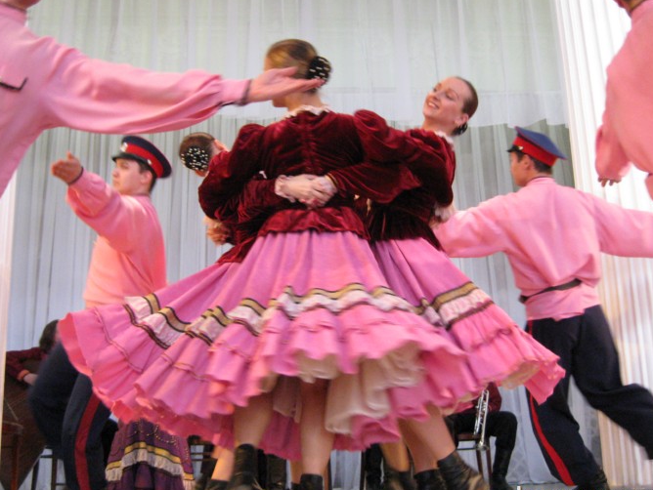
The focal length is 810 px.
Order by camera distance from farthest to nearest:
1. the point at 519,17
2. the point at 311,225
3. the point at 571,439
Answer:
1. the point at 519,17
2. the point at 571,439
3. the point at 311,225

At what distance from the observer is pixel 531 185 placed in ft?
12.4

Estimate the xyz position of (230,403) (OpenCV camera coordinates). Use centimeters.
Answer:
(-26, 43, 220)

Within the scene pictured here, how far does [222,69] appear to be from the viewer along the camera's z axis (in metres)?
6.25

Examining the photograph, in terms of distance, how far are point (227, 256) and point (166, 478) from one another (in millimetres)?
2025

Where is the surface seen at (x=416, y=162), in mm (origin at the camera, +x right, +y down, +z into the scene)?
(297, -271, 2634)

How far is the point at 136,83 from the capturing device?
2131 mm

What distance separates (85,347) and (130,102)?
85cm

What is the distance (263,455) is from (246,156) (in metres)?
2.87

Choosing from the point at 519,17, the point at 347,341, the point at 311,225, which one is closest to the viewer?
the point at 347,341

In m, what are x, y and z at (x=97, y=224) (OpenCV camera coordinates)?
(-0.95, -0.09, 3.37)

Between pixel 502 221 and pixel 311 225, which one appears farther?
pixel 502 221

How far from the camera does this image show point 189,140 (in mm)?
3673

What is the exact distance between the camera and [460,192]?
21.0 feet

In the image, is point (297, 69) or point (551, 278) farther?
point (551, 278)

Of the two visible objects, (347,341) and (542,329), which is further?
(542,329)

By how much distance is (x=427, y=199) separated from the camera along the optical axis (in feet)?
9.08

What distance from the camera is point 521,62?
254 inches

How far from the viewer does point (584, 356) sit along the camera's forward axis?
3419 millimetres

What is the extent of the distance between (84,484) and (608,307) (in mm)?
2382

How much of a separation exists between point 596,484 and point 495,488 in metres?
2.01

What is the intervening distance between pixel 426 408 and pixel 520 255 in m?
1.43

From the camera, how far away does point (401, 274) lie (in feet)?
8.55
